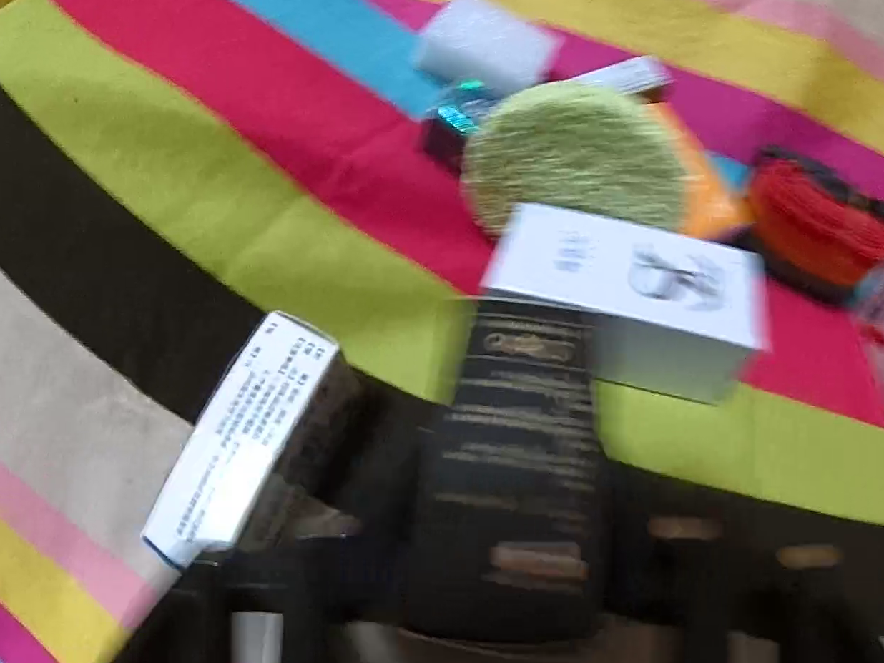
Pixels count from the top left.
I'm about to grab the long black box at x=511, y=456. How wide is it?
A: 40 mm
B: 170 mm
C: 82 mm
A
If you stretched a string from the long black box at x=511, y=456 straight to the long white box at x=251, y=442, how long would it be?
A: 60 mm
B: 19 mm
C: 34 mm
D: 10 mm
A
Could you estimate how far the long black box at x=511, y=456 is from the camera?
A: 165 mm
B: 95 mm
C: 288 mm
B
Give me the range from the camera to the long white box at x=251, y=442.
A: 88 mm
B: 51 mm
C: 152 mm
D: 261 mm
A
